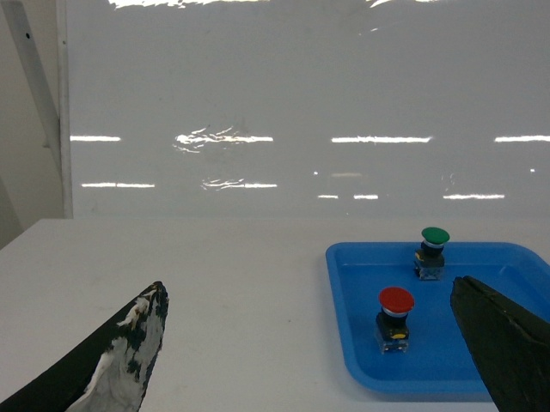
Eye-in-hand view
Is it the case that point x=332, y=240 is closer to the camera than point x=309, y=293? No
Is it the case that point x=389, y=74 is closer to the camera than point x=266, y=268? No
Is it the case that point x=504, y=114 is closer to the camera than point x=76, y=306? No
